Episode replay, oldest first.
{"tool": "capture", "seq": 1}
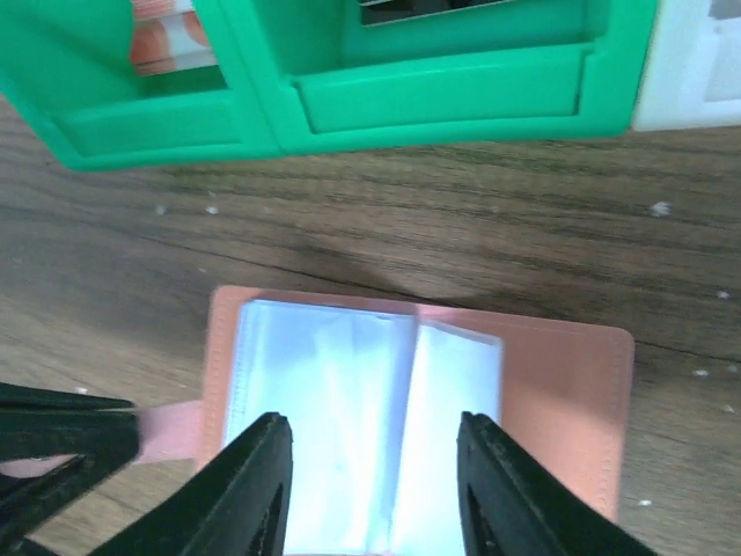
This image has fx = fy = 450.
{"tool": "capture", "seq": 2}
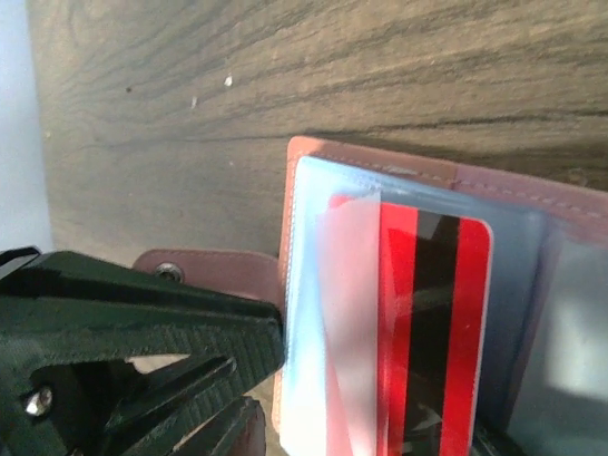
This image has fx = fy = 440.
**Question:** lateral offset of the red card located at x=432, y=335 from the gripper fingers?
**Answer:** 0.014 metres to the right.

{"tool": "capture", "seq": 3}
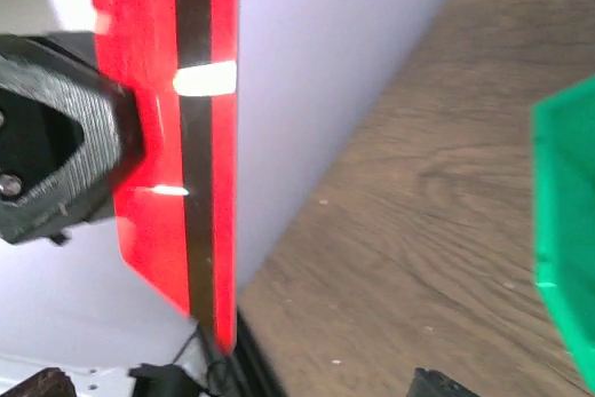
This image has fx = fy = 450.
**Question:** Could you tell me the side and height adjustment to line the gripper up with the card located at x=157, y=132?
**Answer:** 0.019 metres to the left, 0.050 metres up.

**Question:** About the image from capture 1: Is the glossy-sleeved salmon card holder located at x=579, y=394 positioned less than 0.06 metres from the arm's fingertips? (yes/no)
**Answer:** No.

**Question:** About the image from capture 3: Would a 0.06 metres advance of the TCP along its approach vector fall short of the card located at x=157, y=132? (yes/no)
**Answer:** No.

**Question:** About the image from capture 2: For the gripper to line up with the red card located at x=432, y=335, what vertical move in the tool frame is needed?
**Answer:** 0.026 metres up.

